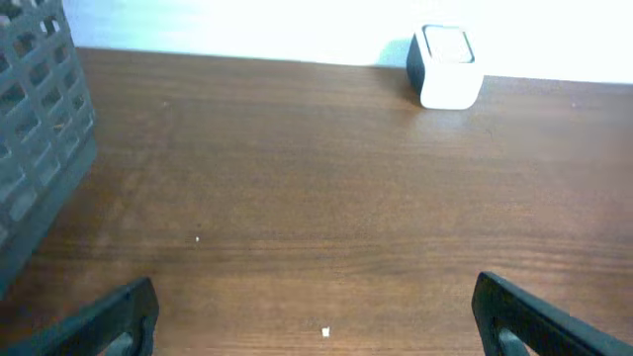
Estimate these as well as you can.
### Quick one: the spot at pixel (460, 242) nearer the lens than the scanner at (447, 65)?
A: No
B: Yes
B

### Quick one: the spot at pixel (584, 70) nearer the lens than the spot at pixel (106, 185)?
A: Yes
B: No
B

### Quick one: the spot at pixel (200, 158) nearer the lens than the spot at pixel (337, 48)?
A: Yes
B: No
A

